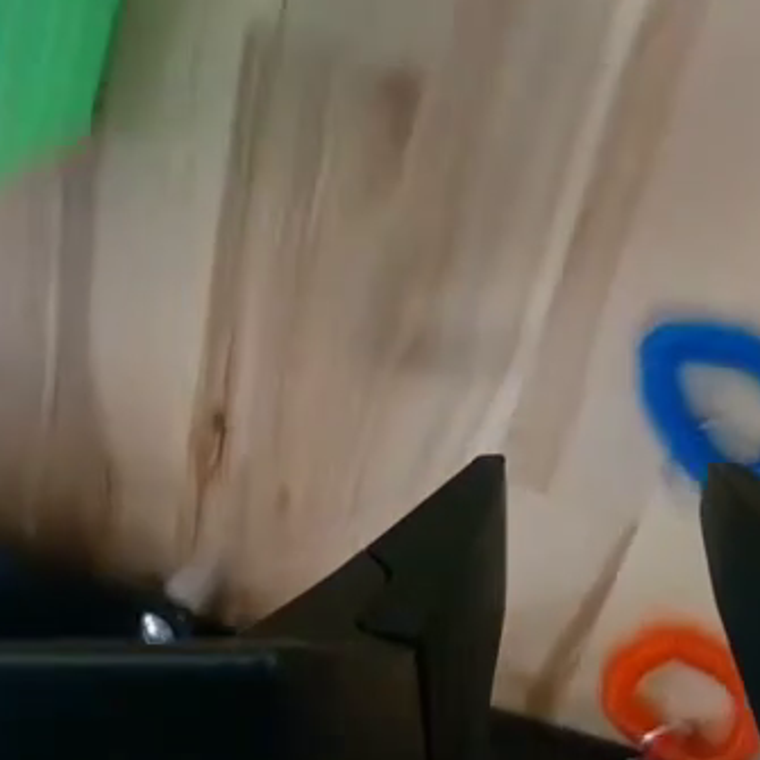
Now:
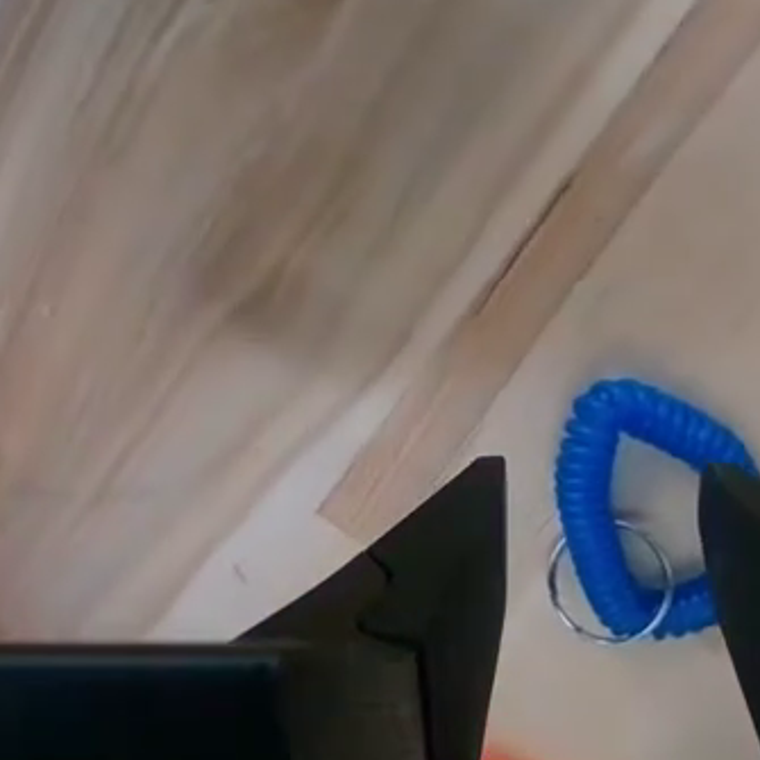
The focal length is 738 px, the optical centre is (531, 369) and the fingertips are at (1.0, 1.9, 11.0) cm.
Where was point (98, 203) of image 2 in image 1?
[304, 316]
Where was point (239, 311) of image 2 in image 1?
[405, 358]
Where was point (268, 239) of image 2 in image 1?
[409, 305]
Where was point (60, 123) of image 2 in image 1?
[270, 276]
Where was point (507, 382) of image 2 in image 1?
[591, 347]
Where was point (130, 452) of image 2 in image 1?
[365, 472]
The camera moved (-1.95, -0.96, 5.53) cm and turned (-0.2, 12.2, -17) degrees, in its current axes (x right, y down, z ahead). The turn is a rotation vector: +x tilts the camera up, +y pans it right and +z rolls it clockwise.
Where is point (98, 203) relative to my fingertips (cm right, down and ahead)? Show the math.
Same point in image 1: (304, 316)
Lens distortion: small
With the camera's turn undone = (304, 316) rotated by (0.2, -12.2, 17) degrees = (149, 214)
Parallax in x = 149 - 98 = 51 px
Pixels from centre = 149 - 531 = -382 px
Depth = (focal length * move right - pixels from centre * move ahead) / parallax = (738 * (-1.95) - (-382) * 5.53) / 51 = (-1439.1 - (-2112.46)) / 51 = 673.36 / 51 = 13.2 cm
Right of the camera = (x - centre x) * depth / focal length = (98 - 531) * 13.2 / 738 = -7.7 cm
Down from the camera = (y - centre y) * depth / focal length = (203 - 369) * 13.2 / 738 = -3.0 cm
Offset = (right, down, depth) - fingertips = (-7.7, -3.0, 13.2) - (1.0, 1.9, 11.0) = (-8.7, -4.9, 2.2) cm
Between the fingers? no
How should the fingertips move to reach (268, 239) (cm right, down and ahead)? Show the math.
Same point in image 1: (409, 305)
Lens distortion: small
With the camera's turn undone = (409, 305) rotated by (0.2, -12.2, 17) degrees = (268, 240)
Parallax in y = 240 - 239 = 1 px, too small to triangulate
Depth ≈ 12.8 cm
Right of the camera = (x - centre x) * depth / focal length = (268 - 531) * 12.8 / 738 = -4.6 cm
Down from the camera = (y - centre y) * depth / focal length = (239 - 369) * 12.8 / 738 = -2.3 cm
Offset = (right, down, depth) - fingertips = (-4.6, -2.3, 12.8) - (1.0, 1.9, 11.0) = (-5.6, -4.2, 1.8) cm
Between the fingers? no
